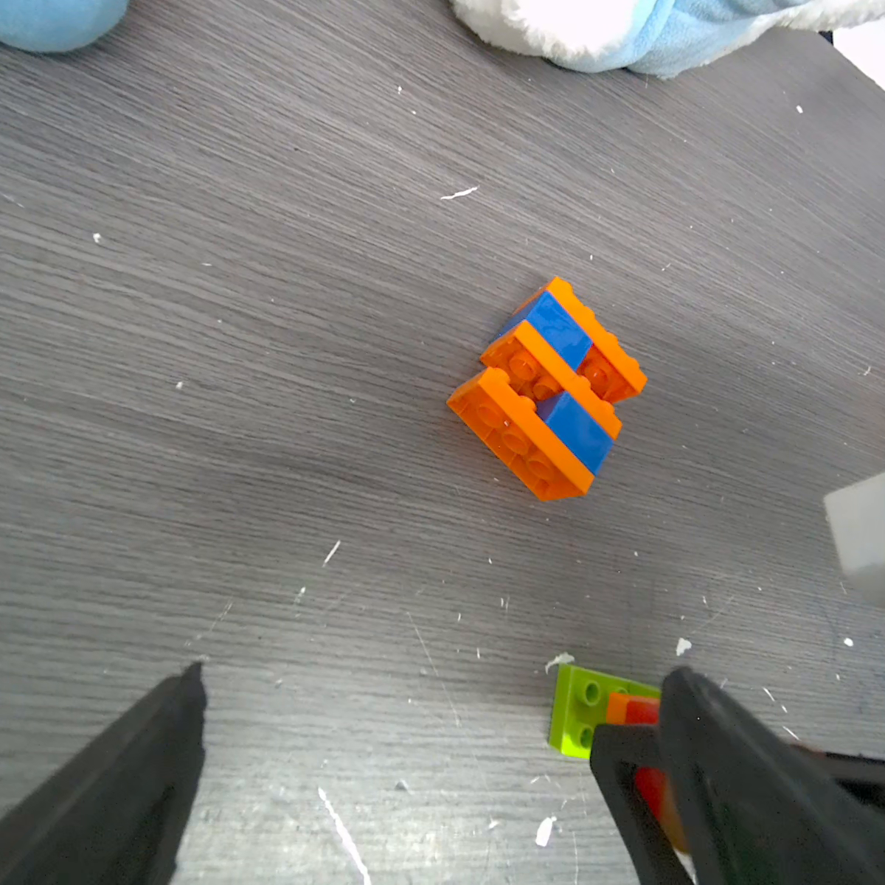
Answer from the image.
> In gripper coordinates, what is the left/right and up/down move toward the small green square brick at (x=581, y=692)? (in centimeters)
The gripper should go 6.8 cm right and 9.7 cm down.
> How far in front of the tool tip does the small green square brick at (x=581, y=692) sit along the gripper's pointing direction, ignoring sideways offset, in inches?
3.0 in from the fingertips.
